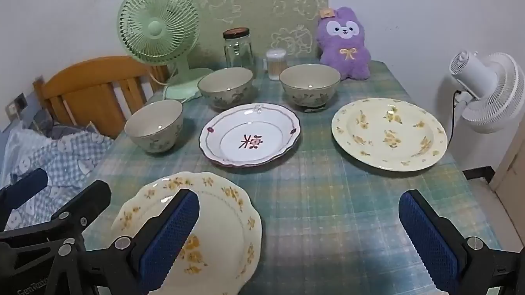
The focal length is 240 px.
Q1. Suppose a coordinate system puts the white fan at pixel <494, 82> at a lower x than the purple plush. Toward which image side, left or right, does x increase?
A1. left

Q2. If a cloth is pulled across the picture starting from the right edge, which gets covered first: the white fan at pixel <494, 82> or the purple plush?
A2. the white fan

